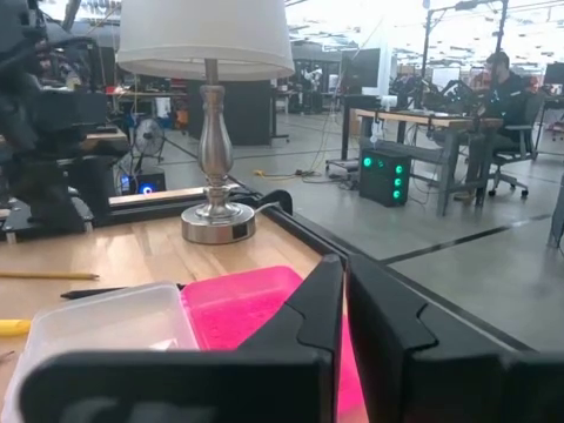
How far is point (462, 264) from me, looking through this camera, in mm? Roughly is fine. Don't use digits.
two thousand three hundred fifty-eight millimetres
I'm trying to figure out if point (22, 317) or point (270, 152) is closer to the camera. Which?
point (22, 317)
is the camera less than 1000 millimetres away from point (17, 316)
Return a boolean.
true
Need depth of point (49, 385) from the camera. I need it in mm. Roughly is fine. Don't use digits.
thirty-five millimetres
Which lies at a shorter distance from the camera: point (267, 280) or point (432, 208)?
point (267, 280)
distance point (49, 385) and point (22, 317)
I need it in mm. Roughly is fine. Don't use digits.
four hundred ninety millimetres
How long would a straight line from point (270, 152) to point (17, 316) be, in mm? Roughly is fine. Don't use digits.
four thousand eight hundred fifty-eight millimetres
what is distance between point (432, 208) and point (267, 280)
I need it in mm. Roughly is fine. Don't use digits.
three thousand two hundred seventy-eight millimetres
